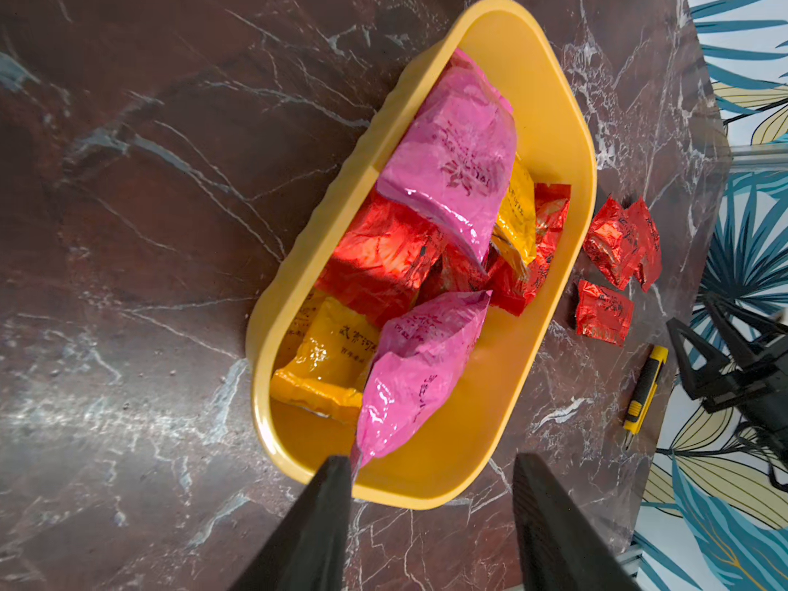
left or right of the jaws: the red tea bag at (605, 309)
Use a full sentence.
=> Compared with the jaws, the red tea bag at (605, 309) is off to the right.
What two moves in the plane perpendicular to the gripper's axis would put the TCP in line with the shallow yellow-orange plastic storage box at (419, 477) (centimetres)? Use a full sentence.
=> In the gripper's frame, pointing the fingers straight at the shallow yellow-orange plastic storage box at (419, 477) calls for a shift of 0.6 cm left and 10.7 cm down.
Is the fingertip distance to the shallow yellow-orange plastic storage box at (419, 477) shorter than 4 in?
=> No
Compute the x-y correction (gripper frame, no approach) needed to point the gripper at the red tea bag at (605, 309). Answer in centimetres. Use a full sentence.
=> Aligning the claw with the red tea bag at (605, 309) in the gripper's own frame takes 19.0 cm right and 13.6 cm down.
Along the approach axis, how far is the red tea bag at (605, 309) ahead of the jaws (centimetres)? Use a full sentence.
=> The forward distance from the fingertips along the tool axis to the red tea bag at (605, 309) is 27.2 cm.
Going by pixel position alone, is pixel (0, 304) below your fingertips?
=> No.
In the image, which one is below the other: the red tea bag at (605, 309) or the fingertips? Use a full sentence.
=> In the image, the fingertips are below the red tea bag at (605, 309).
